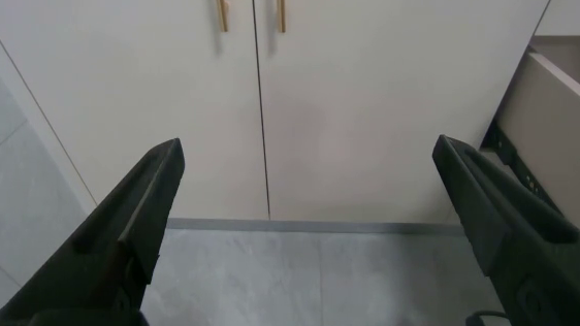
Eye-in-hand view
<question>Please tell me the depth of the spot at pixel 63,61 as seen from the camera.</question>
<answer>roughly 49.7 centimetres</answer>
<question>Between the spot at pixel 174,255 and the spot at pixel 425,49, which is at greater depth?</question>
<answer>the spot at pixel 174,255</answer>
<question>From the camera, how far is the spot at pixel 572,177?</question>
<answer>roughly 41.6 centimetres</answer>
<question>What's the depth of the spot at pixel 218,2 in this frame?</question>
<answer>roughly 40.9 centimetres</answer>
